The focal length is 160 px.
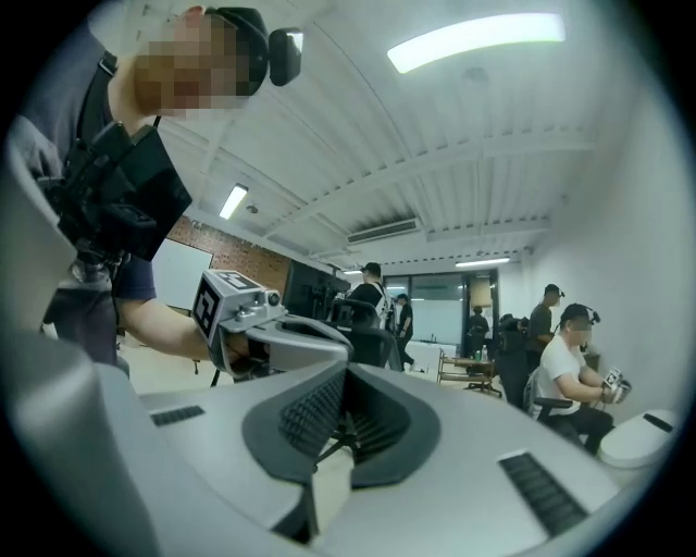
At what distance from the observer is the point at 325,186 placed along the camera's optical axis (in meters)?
2.27

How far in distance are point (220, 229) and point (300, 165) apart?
239.0 centimetres

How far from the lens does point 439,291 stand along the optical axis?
421.4 centimetres

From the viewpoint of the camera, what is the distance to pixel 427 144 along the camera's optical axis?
137.7 cm

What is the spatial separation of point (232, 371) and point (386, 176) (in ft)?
7.16

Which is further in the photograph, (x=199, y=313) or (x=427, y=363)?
(x=427, y=363)

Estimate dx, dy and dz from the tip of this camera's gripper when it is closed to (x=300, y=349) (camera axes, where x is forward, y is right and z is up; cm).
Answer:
(2.7, -3.3, -1.1)

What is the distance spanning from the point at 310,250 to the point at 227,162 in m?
3.08

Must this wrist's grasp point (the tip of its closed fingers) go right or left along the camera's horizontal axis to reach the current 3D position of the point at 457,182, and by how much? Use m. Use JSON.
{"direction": "right", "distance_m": 1.486}

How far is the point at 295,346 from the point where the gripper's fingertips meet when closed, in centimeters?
4.8

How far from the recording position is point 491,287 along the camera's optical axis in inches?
134.55

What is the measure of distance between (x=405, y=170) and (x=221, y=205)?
133.93 inches

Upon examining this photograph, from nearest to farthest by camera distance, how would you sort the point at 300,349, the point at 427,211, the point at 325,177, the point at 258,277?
the point at 300,349 < the point at 325,177 < the point at 427,211 < the point at 258,277

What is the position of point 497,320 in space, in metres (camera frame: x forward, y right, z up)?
(3.162, 3.741, -1.094)

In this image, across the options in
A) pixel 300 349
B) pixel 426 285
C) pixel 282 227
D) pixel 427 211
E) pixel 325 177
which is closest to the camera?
pixel 300 349

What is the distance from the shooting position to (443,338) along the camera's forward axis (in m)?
3.94

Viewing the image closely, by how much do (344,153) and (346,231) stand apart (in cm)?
189.6

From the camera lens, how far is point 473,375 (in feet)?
5.75

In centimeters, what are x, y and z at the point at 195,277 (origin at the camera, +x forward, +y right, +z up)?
(186.7, -218.6, -2.2)

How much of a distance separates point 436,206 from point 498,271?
2.77 metres

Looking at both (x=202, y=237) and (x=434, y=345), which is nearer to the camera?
(x=202, y=237)

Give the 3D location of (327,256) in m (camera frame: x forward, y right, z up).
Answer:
(4.364, -0.514, 0.544)

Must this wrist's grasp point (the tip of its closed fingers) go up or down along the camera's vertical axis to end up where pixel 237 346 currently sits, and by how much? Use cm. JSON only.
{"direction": "down", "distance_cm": 2.1}

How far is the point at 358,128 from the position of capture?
4.447ft

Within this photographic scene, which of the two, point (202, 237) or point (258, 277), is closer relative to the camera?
point (202, 237)

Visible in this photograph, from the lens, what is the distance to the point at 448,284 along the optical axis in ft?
13.42

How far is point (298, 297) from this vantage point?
191.8cm
